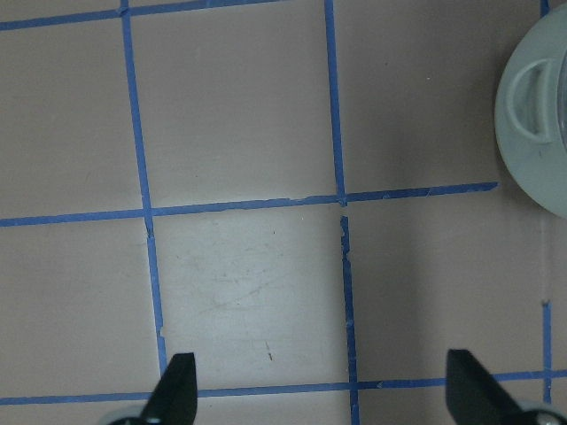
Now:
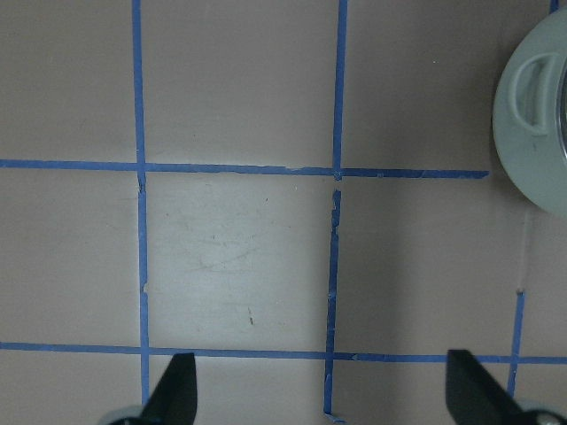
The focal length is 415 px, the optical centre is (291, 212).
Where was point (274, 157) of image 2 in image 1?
[277, 189]
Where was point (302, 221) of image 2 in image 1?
[312, 251]
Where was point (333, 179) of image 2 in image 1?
[339, 206]
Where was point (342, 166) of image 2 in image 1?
[346, 191]
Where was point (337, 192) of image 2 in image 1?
[344, 218]
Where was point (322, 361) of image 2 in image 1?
[347, 392]
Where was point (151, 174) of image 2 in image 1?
[157, 219]
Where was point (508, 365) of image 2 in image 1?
[541, 380]
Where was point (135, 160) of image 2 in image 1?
[141, 206]
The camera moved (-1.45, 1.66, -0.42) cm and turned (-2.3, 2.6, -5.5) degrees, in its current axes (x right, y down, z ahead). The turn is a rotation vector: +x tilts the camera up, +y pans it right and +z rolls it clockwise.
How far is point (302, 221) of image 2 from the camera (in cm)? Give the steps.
Same point in image 1: (312, 251)
Lens distortion: small
Corrected for the turn = (312, 251) rotated by (2.3, -2.6, 5.5) degrees = (290, 235)
Disparity in y = 235 - 221 = 14 px
Pixels from centre = 235 - 212 = 23 px
Depth = (focal length * move down - pixels from centre * move ahead) / disparity = (415 * 1.66 - 23 * (-0.42)) / 14 = (688.9 - (-9.66)) / 14 = 698.56 / 14 = 49.9 cm
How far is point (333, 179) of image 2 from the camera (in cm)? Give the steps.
Same point in image 1: (339, 206)
Lens distortion: small
Corrected for the turn = (339, 206) rotated by (2.3, -2.6, 5.5) degrees = (321, 193)
Disparity in y = 193 - 179 = 14 px
Pixels from centre = 193 - 212 = -19 px
Depth = (focal length * move down - pixels from centre * move ahead) / disparity = (415 * 1.66 - (-19) * (-0.42)) / 14 = (688.9 - 7.98) / 14 = 680.92 / 14 = 48.6 cm
